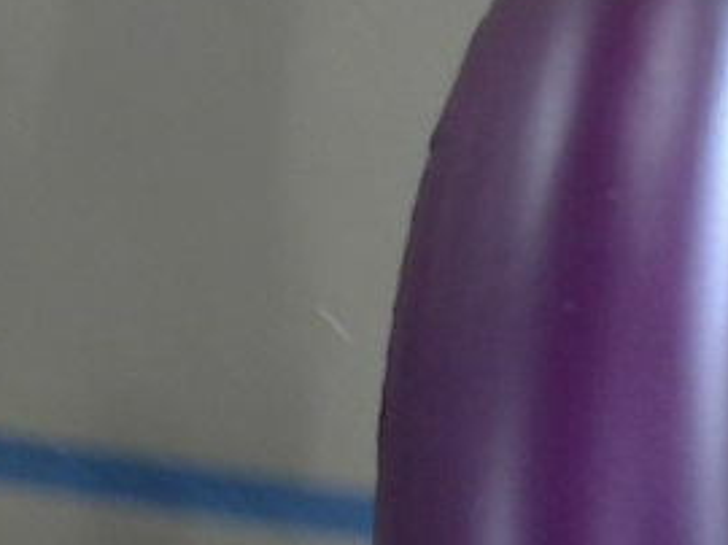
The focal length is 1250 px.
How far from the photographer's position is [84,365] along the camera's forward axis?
0.861 feet

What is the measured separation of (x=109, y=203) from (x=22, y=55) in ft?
0.123

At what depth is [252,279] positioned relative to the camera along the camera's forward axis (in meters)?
0.269

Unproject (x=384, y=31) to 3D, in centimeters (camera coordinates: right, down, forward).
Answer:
(0.4, -5.4, 28.0)

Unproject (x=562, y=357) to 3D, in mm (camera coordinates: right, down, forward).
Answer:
(19, 8, 122)

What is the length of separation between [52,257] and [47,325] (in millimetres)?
14

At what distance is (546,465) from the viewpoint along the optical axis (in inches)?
4.76

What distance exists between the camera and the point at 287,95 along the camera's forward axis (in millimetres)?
276

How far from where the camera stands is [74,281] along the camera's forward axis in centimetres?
26.5

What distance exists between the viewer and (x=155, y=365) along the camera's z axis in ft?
0.865

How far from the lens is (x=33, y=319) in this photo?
0.864 feet

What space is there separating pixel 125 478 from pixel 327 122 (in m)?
0.085

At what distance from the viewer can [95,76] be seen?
0.895 feet

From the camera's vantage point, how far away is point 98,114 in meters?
0.271

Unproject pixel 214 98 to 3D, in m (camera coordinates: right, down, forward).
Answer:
(-0.032, -0.038, 0.274)

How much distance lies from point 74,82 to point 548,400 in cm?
17.9
